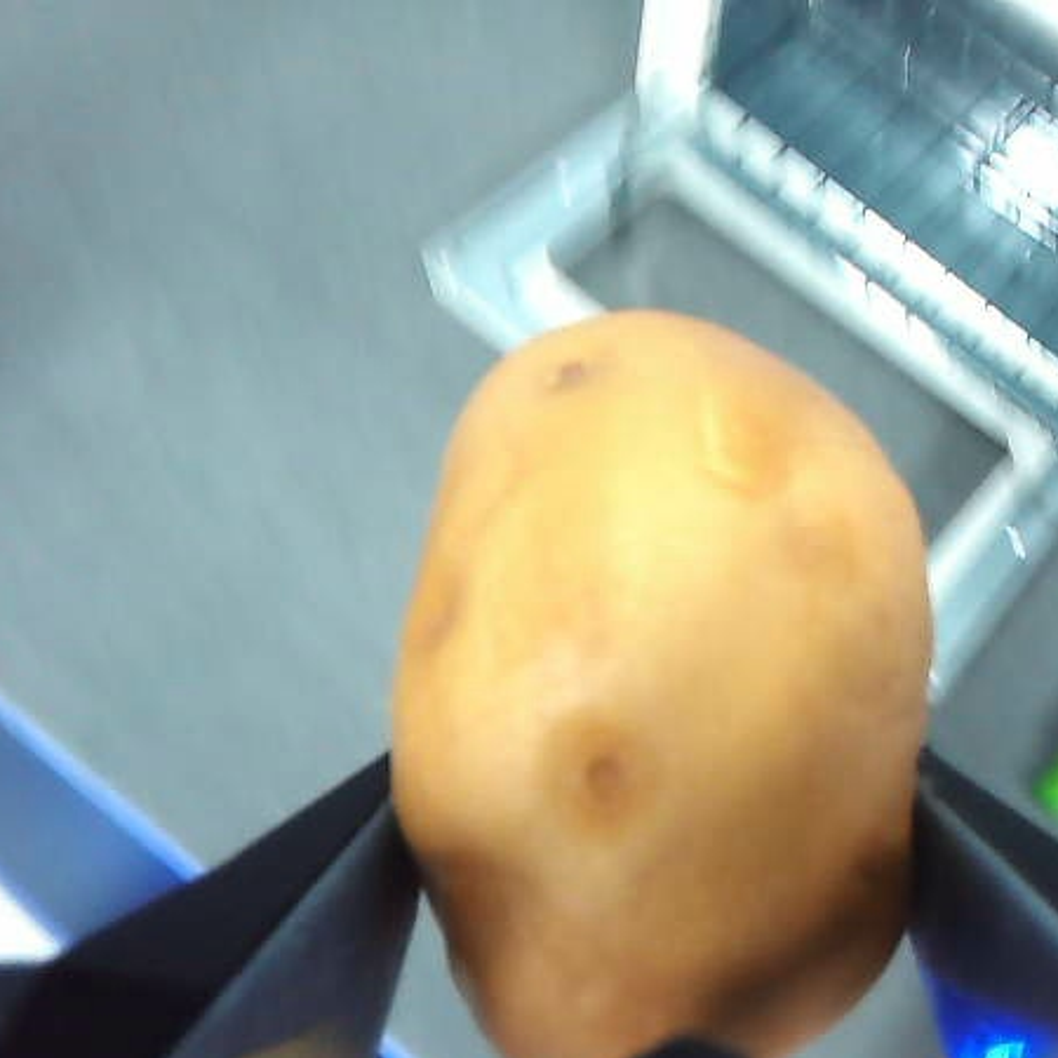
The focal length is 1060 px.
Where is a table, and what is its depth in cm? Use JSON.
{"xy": [165, 353], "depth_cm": 50.3}
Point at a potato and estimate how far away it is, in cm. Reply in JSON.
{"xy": [661, 692], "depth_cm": 8.8}
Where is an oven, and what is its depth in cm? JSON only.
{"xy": [1009, 262], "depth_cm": 55.0}
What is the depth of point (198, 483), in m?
0.482
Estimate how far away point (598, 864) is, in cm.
8.8
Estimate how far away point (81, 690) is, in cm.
44.3
